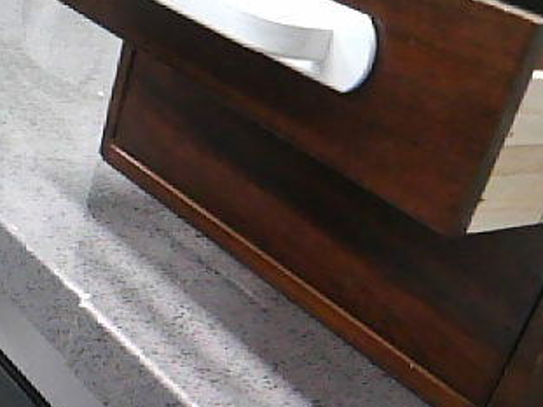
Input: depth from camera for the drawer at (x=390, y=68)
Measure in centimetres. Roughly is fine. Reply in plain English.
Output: Roughly 32 cm from the viewpoint.
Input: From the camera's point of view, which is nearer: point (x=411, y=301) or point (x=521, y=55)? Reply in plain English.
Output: Point (x=521, y=55).
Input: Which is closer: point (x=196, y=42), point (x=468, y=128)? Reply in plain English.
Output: Point (x=468, y=128) is closest.
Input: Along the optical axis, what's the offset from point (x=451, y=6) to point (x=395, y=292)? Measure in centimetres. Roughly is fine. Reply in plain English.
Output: Just about 13 cm.
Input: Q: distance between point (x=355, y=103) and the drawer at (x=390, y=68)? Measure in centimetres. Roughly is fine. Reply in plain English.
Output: About 2 cm apart.
